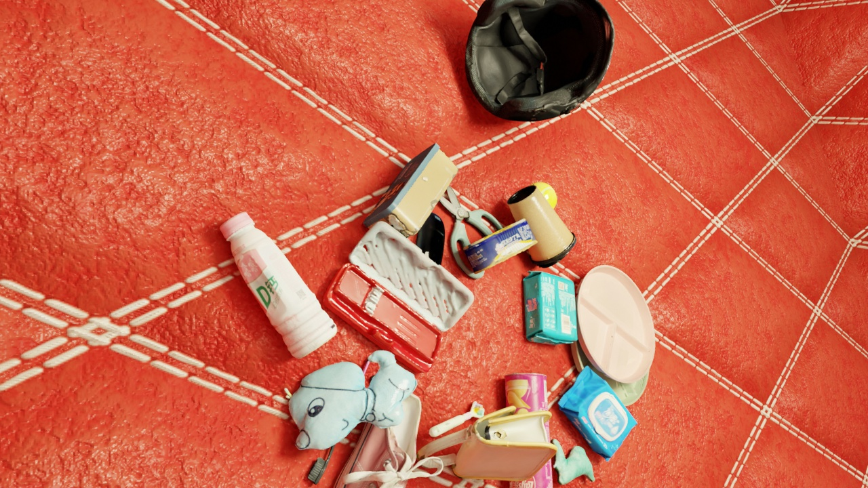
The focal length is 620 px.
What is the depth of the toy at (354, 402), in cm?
80.4
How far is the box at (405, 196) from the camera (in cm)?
97.6
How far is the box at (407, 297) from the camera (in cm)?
91.8
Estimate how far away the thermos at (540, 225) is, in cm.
112.9
